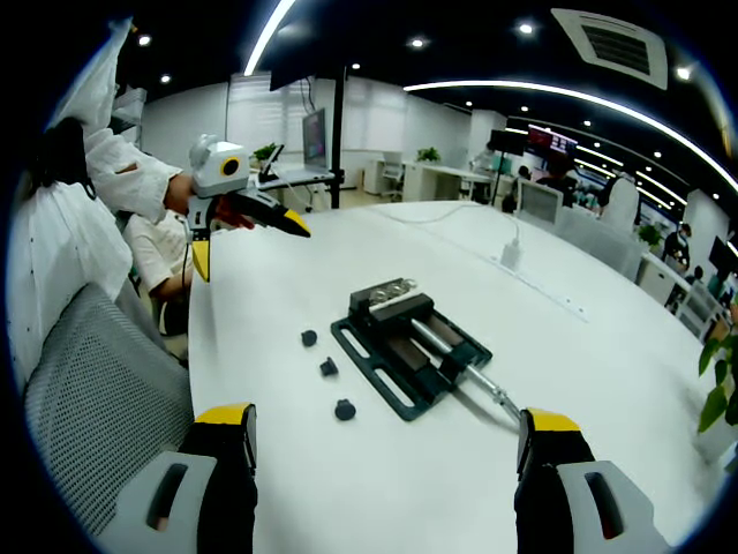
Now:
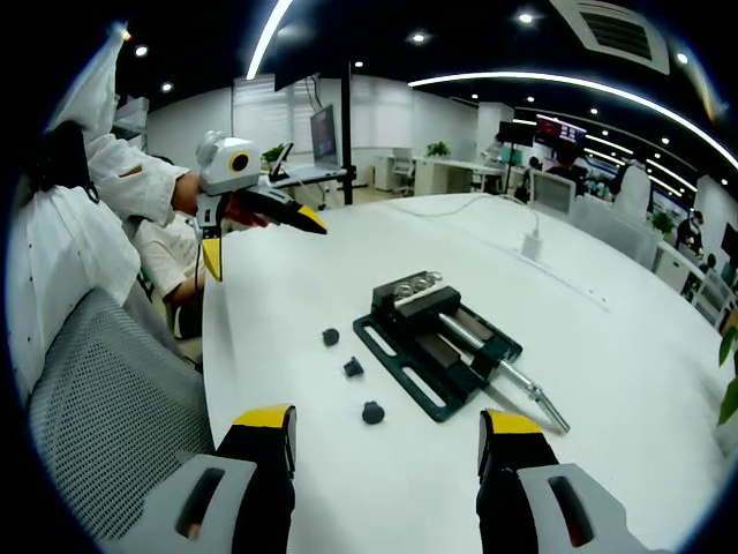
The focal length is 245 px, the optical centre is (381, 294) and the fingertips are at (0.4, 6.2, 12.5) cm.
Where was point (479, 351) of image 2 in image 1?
[447, 356]
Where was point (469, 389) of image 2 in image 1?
[436, 391]
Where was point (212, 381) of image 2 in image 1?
[197, 377]
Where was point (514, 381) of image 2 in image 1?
[480, 385]
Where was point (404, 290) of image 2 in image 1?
[379, 296]
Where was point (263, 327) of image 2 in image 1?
[246, 327]
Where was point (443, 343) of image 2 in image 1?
[414, 347]
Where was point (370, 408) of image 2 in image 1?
[342, 405]
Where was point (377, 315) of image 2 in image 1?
[354, 319]
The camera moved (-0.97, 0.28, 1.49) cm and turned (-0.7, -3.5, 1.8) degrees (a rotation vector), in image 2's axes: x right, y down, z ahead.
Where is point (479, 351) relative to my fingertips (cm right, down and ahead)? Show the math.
In image 1: (447, 356)
Lens distortion: too large to triangulate
Depth ≈ 19.5 cm
Right of the camera ≈ 8.4 cm
Down from the camera ≈ 4.9 cm
From the fingertips = (right, down, depth) − fingertips = (8.4, 4.9, 19.5) − (0.4, 6.2, 12.5) = (8.0, -1.3, 7.0) cm
Between the fingers? no
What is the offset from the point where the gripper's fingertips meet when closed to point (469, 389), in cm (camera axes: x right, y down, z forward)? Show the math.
In image 1: (436, 391)
Lens distortion: too large to triangulate
Depth ≈ 18.4 cm
Right of the camera ≈ 7.4 cm
Down from the camera ≈ 7.9 cm
From the fingertips = (right, down, depth) − fingertips = (7.4, 7.9, 18.4) − (0.4, 6.2, 12.5) = (7.0, 1.7, 5.9) cm
Between the fingers? no
